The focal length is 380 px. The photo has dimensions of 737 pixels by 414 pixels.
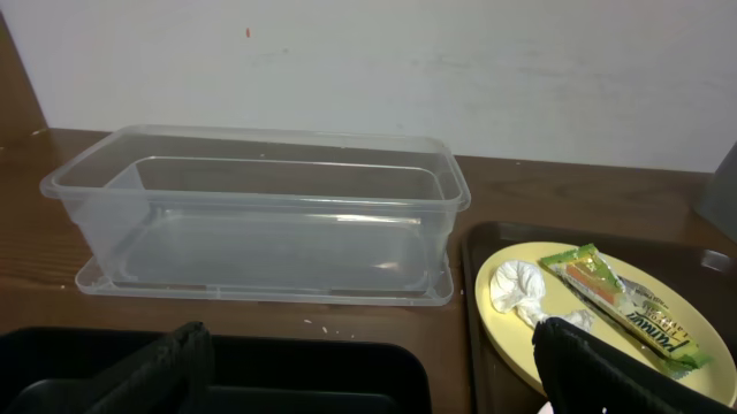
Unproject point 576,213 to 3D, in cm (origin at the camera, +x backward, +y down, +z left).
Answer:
(-47.4, 0.7, -26.1)

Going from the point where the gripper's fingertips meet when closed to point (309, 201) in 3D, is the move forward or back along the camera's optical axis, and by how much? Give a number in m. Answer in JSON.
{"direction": "forward", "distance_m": 0.173}

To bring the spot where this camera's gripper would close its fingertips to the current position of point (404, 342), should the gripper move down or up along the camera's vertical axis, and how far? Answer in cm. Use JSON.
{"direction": "down", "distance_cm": 7.1}

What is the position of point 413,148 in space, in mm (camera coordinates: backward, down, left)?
(-379, -59, -43)

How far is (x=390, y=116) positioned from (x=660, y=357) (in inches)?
17.16

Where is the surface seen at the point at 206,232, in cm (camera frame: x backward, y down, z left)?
(-29.6, 2.0, 13.1)

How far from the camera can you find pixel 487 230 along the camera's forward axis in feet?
1.355

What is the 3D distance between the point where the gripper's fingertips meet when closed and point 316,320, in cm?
22.1

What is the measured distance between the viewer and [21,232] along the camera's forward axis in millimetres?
378

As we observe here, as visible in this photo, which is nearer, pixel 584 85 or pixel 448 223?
pixel 448 223

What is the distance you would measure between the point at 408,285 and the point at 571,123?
42.8cm

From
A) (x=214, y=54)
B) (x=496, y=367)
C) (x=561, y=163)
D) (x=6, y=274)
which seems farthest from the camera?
(x=561, y=163)

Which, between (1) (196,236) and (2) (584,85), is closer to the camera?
(1) (196,236)

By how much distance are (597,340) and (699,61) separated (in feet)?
2.171

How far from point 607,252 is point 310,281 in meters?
0.318

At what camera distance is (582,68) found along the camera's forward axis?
53.6cm

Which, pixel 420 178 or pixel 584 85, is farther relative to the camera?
pixel 584 85

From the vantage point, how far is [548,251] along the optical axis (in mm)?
368

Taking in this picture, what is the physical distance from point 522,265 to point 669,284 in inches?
6.76

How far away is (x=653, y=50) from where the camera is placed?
522mm

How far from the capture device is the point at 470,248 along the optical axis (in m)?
0.389

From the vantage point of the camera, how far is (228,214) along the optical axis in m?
0.283

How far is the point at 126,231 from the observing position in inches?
11.67

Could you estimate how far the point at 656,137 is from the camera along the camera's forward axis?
58.9 cm

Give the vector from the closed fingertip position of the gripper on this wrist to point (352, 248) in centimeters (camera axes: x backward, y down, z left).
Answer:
(-20.4, -0.1, 1.4)

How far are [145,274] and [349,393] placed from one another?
0.689 ft

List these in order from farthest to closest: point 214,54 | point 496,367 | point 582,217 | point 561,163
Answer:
point 561,163, point 214,54, point 582,217, point 496,367
